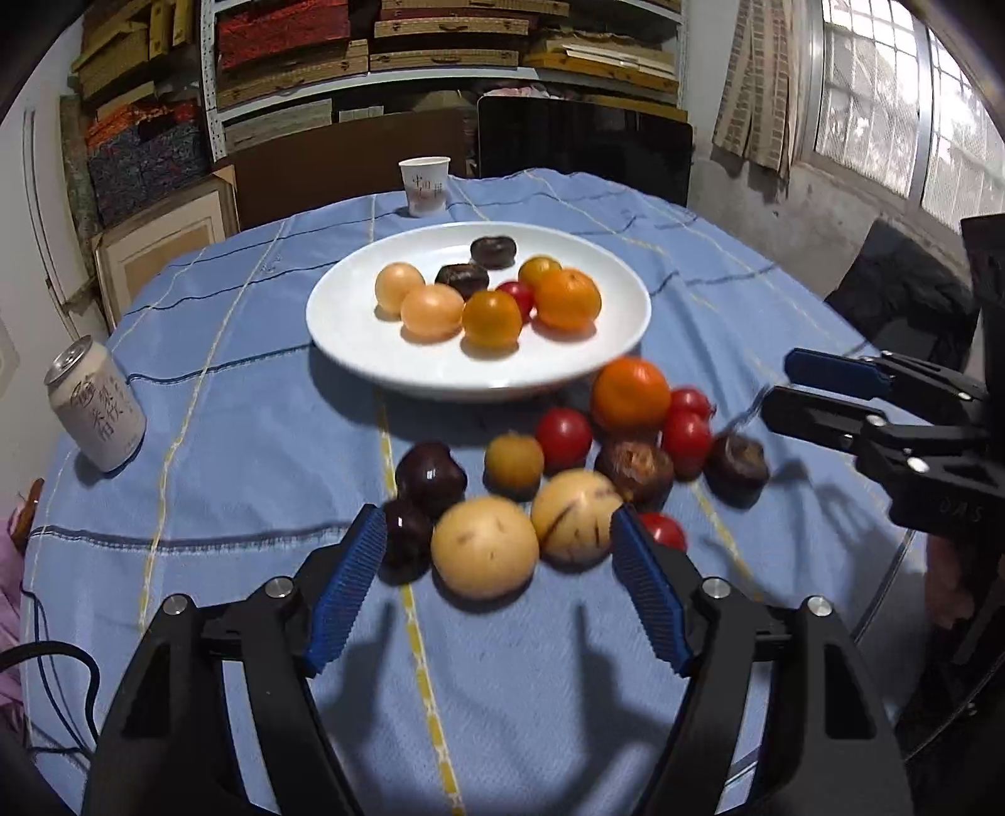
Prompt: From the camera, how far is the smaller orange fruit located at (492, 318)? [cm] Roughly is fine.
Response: ~24 centimetres.

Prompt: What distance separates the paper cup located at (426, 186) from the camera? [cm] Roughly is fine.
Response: ~46 centimetres.

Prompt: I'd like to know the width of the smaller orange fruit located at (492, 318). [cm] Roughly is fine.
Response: ~4 centimetres.

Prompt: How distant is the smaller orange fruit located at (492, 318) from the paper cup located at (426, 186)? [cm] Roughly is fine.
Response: ~35 centimetres.

